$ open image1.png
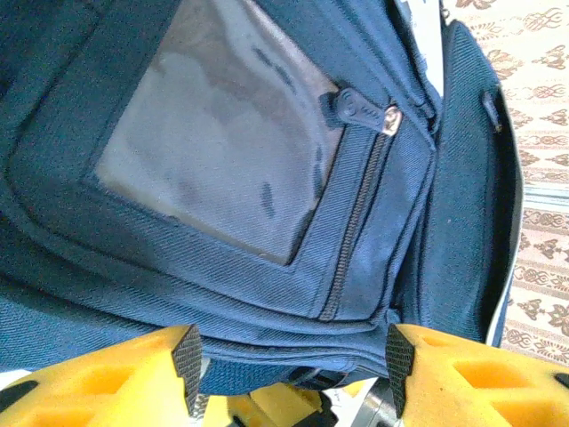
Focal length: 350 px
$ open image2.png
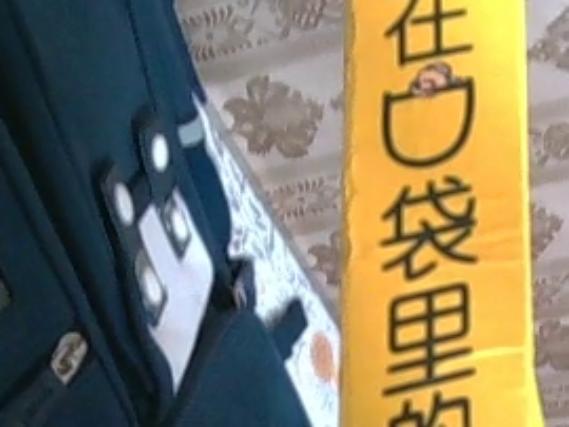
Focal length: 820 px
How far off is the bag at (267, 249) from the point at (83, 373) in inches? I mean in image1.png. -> 3.0 inches.
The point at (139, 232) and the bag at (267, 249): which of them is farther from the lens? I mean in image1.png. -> The bag at (267, 249).
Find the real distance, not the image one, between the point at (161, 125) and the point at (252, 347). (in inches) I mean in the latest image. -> 4.3 inches.
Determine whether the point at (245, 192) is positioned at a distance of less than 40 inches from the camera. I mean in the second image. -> Yes.
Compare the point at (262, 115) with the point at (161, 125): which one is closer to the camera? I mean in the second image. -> The point at (161, 125).
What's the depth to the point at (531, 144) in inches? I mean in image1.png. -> 26.4 inches.
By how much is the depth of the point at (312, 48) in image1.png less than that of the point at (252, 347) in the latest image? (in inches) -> 10.0 inches.
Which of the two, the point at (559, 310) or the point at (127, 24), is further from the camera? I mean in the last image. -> The point at (559, 310).
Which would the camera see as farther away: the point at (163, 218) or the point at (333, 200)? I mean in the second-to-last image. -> The point at (333, 200).
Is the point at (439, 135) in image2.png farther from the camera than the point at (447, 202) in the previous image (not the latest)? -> No.
